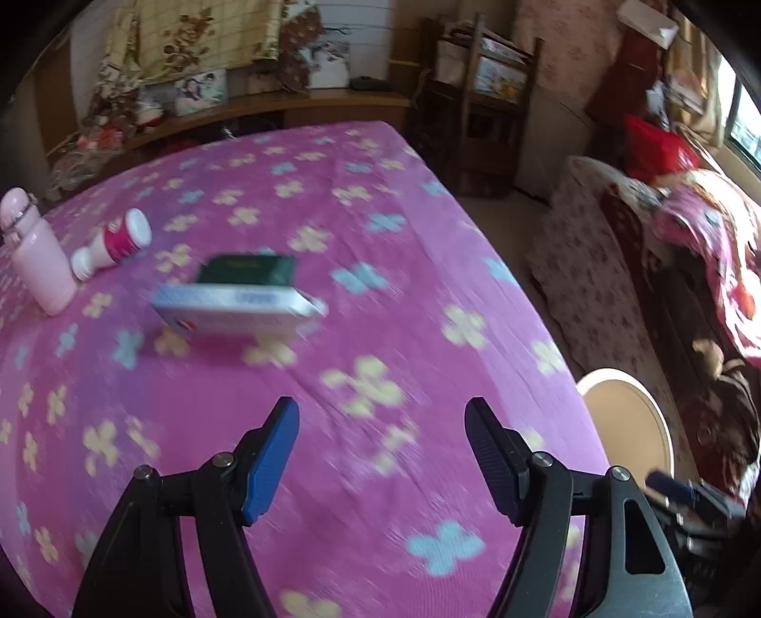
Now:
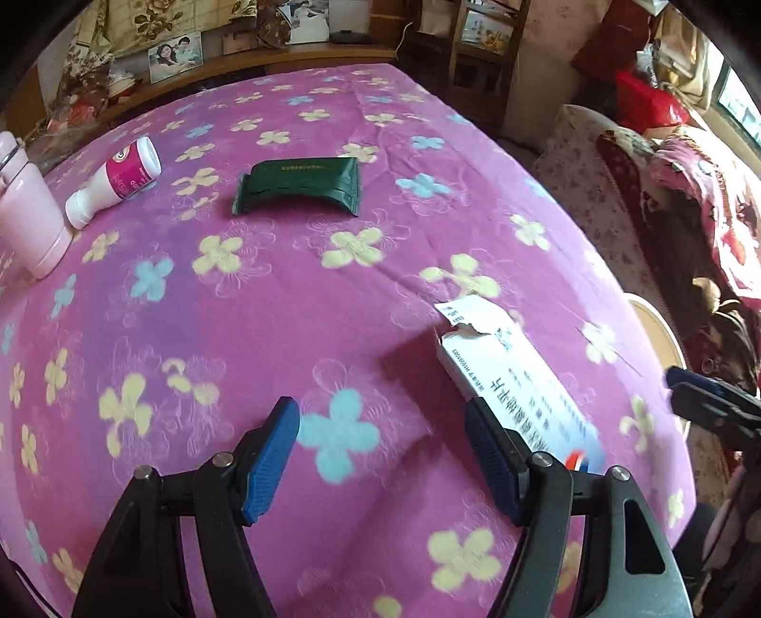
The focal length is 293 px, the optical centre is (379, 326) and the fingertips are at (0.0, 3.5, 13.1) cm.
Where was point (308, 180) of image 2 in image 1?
[245, 278]
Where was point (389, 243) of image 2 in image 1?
[303, 344]
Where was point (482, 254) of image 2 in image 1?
[395, 357]
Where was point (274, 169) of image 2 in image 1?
[223, 264]
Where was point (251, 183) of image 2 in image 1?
[204, 275]
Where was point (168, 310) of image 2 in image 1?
[135, 378]
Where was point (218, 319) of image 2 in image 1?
[165, 394]
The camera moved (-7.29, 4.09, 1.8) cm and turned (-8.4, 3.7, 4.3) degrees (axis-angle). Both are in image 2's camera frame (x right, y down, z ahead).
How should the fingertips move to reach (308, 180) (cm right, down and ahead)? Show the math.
Same point in image 1: (245, 278)
Lens distortion: too large to triangulate
Estimated depth ≈ 17.5 cm
Right of the camera ≈ -4.8 cm
Down from the camera ≈ -9.8 cm
From the fingertips = (right, down, depth) − fingertips = (-4.8, -9.8, 17.5) − (0.0, 3.5, 13.1) = (-4.8, -13.3, 4.4) cm
If I closed now, would that point be between the fingertips? no
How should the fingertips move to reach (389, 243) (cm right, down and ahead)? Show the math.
Same point in image 1: (303, 344)
Lens distortion: small
With the camera's turn undone = (303, 344) rotated by (8.4, -3.7, -4.3) degrees = (282, 307)
Parallax in x = 282 − 389 = -107 px
Pixels from centre = 282 − 379 = -97 px
Depth = (focal length × move right − pixels from centre × move ahead) / parallax = (293 × (-7.29) − (-97) × 1.8) / (-107) = (-2135.97 − (-174.6)) / (-107) = -1961.37 / (-107) = 18.3 cm
Right of the camera ≈ 0.6 cm
Down from the camera ≈ -5.4 cm
From the fingertips = (right, down, depth) − fingertips = (0.6, -5.4, 18.3) − (0.0, 3.5, 13.1) = (0.6, -8.9, 5.2) cm
If I closed now, would that point be between the fingertips? no
